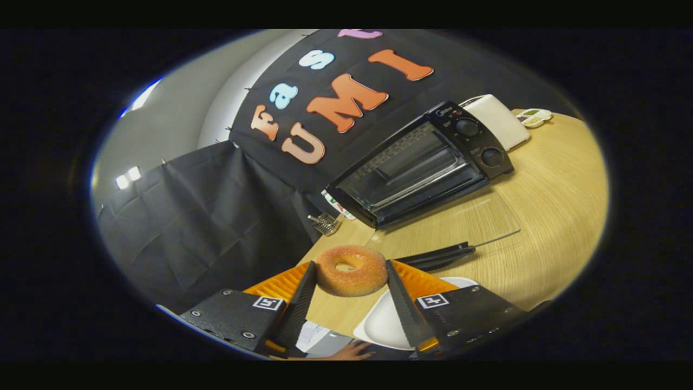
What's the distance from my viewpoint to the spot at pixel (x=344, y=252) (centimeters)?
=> 14.5 cm.
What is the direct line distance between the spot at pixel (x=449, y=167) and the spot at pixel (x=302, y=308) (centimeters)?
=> 32.8 cm.
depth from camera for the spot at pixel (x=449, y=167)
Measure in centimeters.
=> 28.6 cm.
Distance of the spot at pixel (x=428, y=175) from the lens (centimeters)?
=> 32.9 cm.
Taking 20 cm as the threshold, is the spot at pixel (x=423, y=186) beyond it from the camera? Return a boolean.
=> True
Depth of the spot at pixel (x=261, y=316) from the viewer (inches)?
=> 1.9 in.
